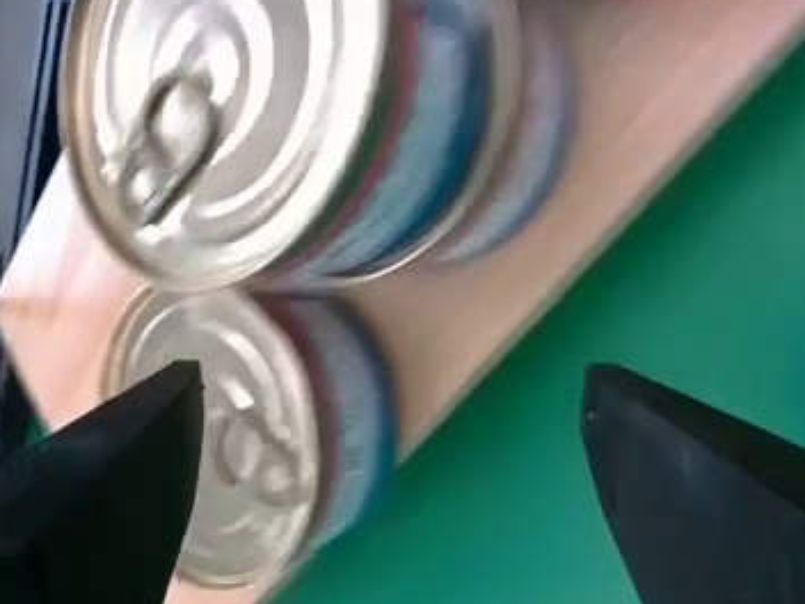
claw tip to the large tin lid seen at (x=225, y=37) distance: 2.9in
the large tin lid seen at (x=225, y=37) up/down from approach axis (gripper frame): 2.0in up
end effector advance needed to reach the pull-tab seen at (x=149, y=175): 2.1in
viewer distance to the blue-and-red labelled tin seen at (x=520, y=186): 6.6in
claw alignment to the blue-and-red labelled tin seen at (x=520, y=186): 1.4in right, then 0.7in up
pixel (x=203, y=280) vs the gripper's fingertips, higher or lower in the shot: higher
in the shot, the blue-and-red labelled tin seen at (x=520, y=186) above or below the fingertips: above
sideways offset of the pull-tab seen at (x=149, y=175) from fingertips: 1.7in left
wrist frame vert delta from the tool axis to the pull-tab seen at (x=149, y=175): 0.9in up
